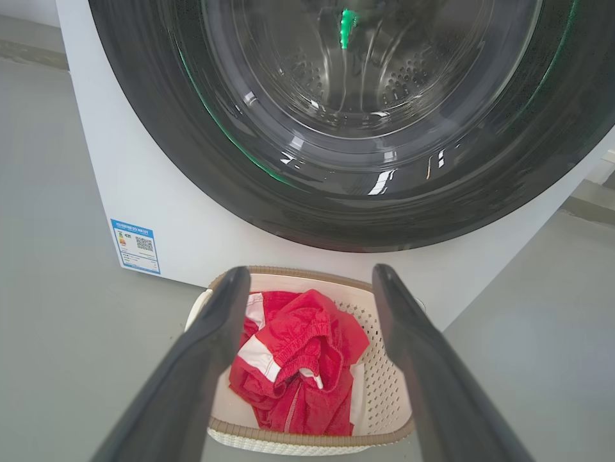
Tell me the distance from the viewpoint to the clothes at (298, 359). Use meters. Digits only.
0.399
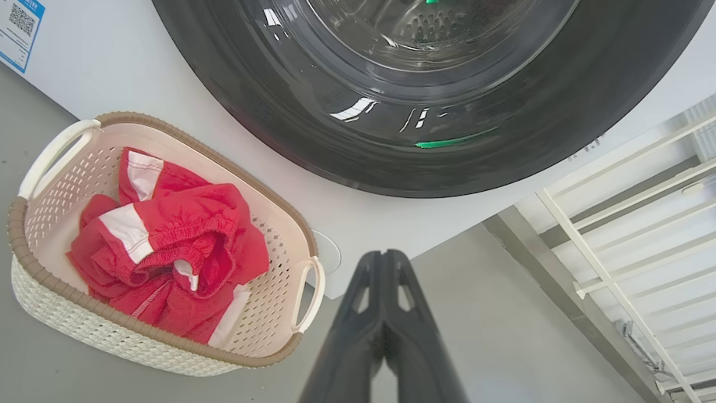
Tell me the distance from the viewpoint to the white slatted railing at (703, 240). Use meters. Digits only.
1.380
